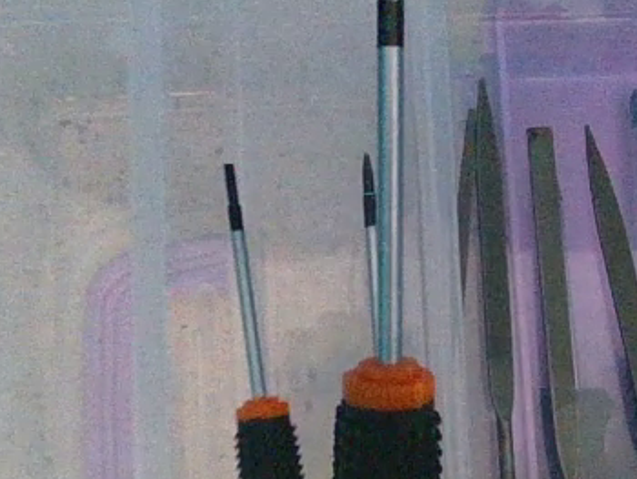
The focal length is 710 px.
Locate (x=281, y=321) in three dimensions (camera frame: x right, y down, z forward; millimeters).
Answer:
(-13, 31, 263)

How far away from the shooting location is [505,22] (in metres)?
0.21

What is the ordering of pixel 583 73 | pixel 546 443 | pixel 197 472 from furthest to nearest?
pixel 583 73
pixel 197 472
pixel 546 443

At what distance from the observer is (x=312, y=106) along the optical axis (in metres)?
0.28

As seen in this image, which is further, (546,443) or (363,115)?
(363,115)

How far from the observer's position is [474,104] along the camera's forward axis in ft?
0.66

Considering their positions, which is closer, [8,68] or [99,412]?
[99,412]

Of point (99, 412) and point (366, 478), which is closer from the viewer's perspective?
point (366, 478)

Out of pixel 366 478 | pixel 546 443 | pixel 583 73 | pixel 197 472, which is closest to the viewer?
pixel 366 478

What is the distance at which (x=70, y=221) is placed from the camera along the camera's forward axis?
0.27 m

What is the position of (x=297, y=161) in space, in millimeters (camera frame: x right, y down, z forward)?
(-7, -29, 275)

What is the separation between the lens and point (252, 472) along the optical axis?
0.14m

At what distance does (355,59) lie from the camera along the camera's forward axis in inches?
11.10

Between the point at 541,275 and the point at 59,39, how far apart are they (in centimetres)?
20.6

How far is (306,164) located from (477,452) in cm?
13.6

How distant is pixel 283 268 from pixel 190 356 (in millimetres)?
47

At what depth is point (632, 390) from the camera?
0.598ft

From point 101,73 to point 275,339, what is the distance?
12.2cm

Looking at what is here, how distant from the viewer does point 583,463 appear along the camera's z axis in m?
0.18

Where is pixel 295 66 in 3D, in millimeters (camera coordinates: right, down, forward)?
(-8, -66, 282)

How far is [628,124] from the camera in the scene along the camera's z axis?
0.27m

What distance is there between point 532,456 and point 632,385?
1.33 inches

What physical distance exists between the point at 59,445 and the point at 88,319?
0.152 feet
